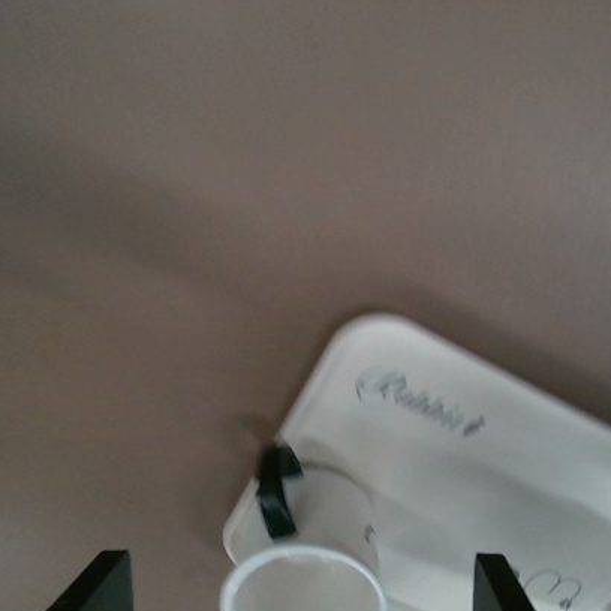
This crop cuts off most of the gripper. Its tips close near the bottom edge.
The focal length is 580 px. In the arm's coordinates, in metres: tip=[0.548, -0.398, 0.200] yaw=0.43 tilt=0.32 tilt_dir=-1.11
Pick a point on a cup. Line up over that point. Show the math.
Cup: at (301, 601)
Where the gripper would land: (317, 333)
Offset right in the image ≈ -0.014 m
Offset up in the image ≈ -0.172 m
Image right, in the arm's axes = (cos(yaw), sin(yaw)) = (cos(0.43), sin(0.43)) = (0.909, 0.417)
Image up, in the arm's axes = (-sin(yaw), cos(yaw)) = (-0.417, 0.909)
Move = offset right × image right + offset up × image up = -0.014 × (0.909, 0.417) + (-0.172) × (-0.417, 0.909) = (0.059, -0.162) m
New position = tip + move = (0.548, -0.398) + (0.059, -0.162) = (0.607, -0.560) m
Length of the move = √(0.059² + (-0.162)²) = 0.172 m
Lined up already (within 0.02 m)? 0.172 ≥ 0.02, so no
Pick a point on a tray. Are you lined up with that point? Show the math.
Tray: at (475, 463)
Where the gripper would land: (317, 333)
Offset right in the image ≈ 0.103 m
Offset up in the image ≈ -0.094 m
Image right, in the arm's axes = (cos(yaw), sin(yaw)) = (cos(0.43), sin(0.43)) = (0.909, 0.417)
Image up, in the arm's axes = (-sin(yaw), cos(yaw)) = (-0.417, 0.909)
Move = offset right × image right + offset up × image up = 0.103 × (0.909, 0.417) + (-0.094) × (-0.417, 0.909) = (0.133, -0.042) m
New position = tip + move = (0.548, -0.398) + (0.133, -0.042) = (0.681, -0.440) m
Length of the move = √(0.133² + (-0.042)²) = 0.139 m
Lined up (within 0.02 m)? 0.139 ≥ 0.02, so no
